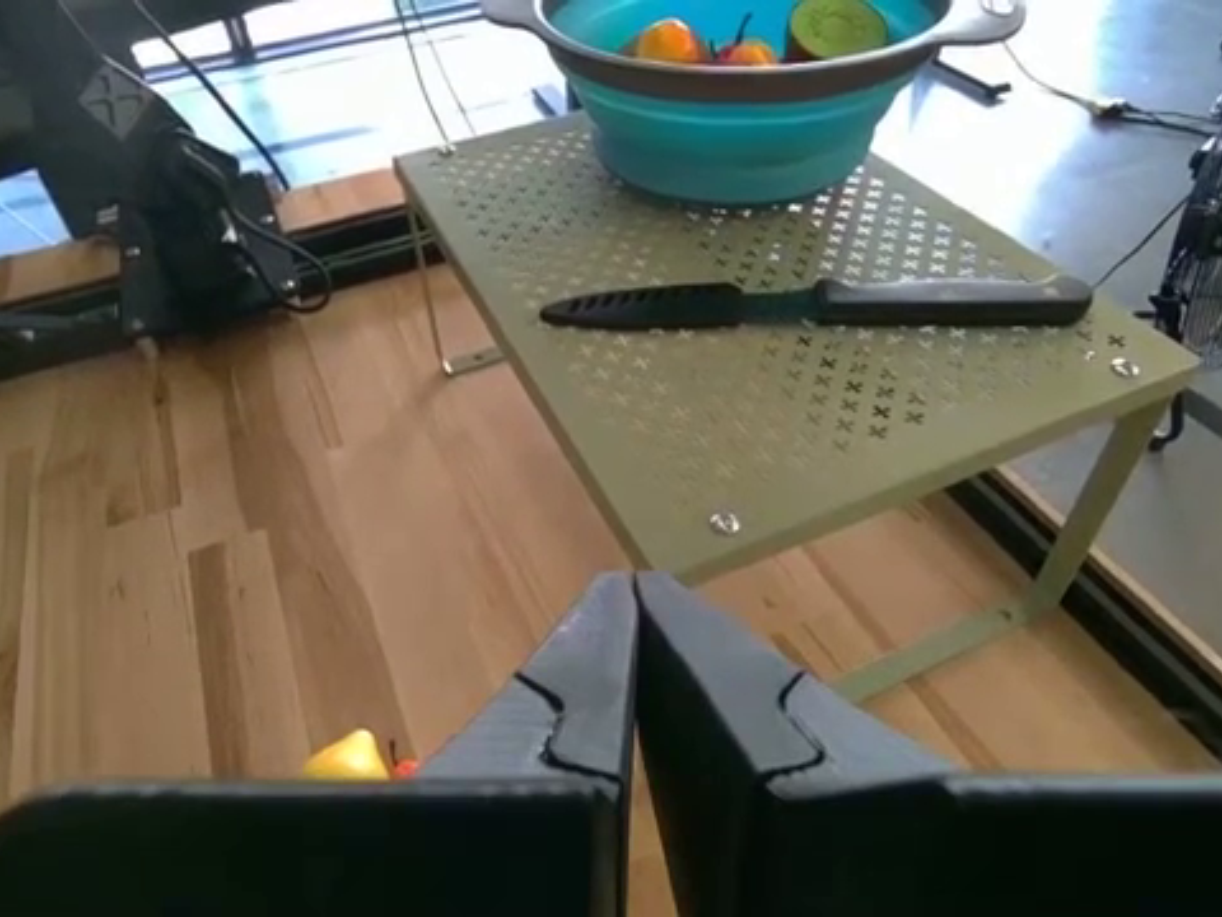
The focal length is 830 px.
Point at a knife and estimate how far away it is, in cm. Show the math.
Position in the image: (912, 304)
Edge pixels: (545, 306), (1090, 300)
Apparent size = √((1090 - 545)² + (306 - 300)²) = 545 px
Physical size ≈ 21.4 cm
Distance from the camera = focal length × physical size / apparent size = 830 × 21.4 / 545 = 32.6 cm
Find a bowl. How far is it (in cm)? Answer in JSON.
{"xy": [714, 136], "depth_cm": 34.8}
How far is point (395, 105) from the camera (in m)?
2.948
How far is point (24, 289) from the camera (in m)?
0.662
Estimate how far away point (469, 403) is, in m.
0.540
